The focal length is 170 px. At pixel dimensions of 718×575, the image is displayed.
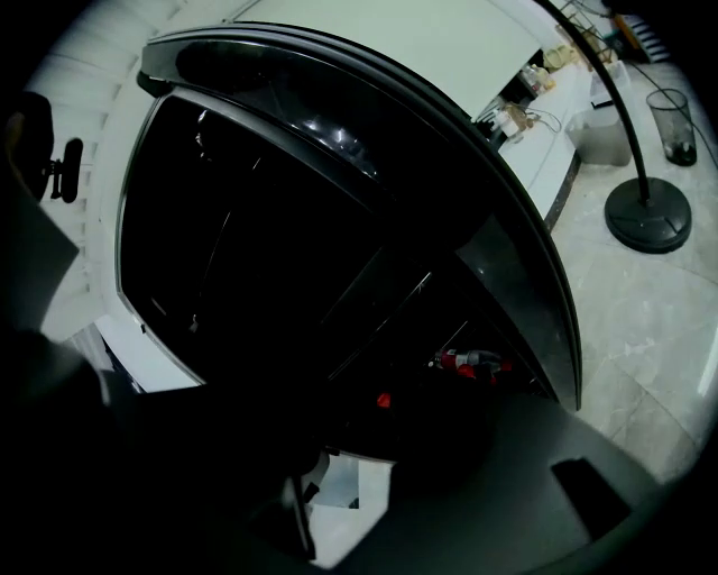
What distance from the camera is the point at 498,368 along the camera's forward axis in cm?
30.2

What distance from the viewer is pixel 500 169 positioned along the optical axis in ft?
0.163

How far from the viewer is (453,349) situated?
439mm

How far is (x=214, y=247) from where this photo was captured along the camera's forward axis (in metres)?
0.203
